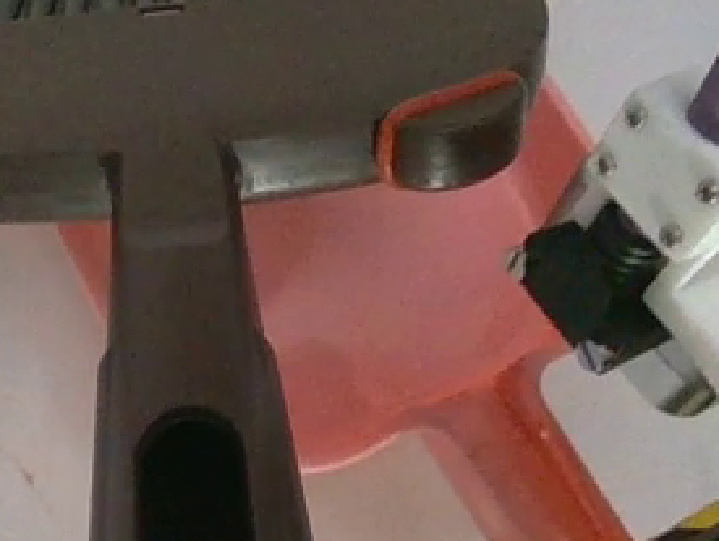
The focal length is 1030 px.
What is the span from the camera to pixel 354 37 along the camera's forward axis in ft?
0.631

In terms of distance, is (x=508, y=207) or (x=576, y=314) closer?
(x=576, y=314)

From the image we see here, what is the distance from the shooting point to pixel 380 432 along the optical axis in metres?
0.246

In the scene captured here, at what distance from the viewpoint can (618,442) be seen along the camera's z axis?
0.305 meters

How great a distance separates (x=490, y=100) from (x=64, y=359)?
0.112 meters

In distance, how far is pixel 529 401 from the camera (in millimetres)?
244

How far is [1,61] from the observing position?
18.3cm

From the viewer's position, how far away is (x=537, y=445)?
237 mm

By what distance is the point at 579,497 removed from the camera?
227 millimetres

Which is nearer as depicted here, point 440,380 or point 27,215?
point 27,215

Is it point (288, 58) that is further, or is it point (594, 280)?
point (288, 58)

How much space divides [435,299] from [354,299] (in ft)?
0.067

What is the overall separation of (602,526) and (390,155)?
98 mm

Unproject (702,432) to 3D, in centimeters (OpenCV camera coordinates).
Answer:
(10.3, 5.0, 32.3)

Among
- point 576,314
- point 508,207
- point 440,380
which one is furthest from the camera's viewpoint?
point 508,207

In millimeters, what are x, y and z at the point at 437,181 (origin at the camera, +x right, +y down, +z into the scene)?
(13, -15, 183)

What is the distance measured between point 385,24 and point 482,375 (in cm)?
9.5

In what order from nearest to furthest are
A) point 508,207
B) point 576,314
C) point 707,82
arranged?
point 707,82 → point 576,314 → point 508,207

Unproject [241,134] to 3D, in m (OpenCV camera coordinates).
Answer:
(-0.020, -0.022, 0.172)

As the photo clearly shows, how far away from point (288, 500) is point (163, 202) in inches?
2.33

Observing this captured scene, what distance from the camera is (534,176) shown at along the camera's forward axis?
0.277m

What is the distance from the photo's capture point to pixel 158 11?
19.6 centimetres
